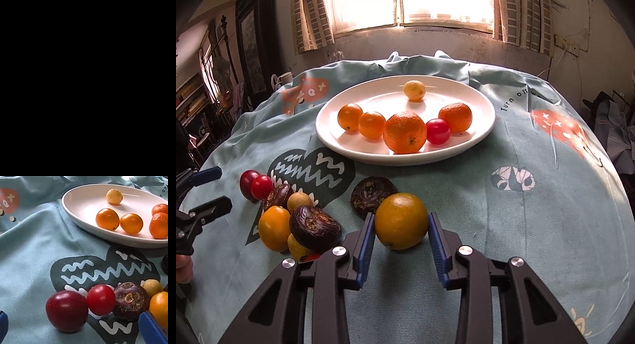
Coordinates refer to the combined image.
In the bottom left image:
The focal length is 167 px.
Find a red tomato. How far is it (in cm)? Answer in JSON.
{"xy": [100, 299], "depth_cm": 15.0}
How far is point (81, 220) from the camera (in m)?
0.23
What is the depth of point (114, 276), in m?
0.20
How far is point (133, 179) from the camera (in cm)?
42.3
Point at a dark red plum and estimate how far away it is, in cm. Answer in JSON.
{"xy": [67, 311], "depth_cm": 14.0}
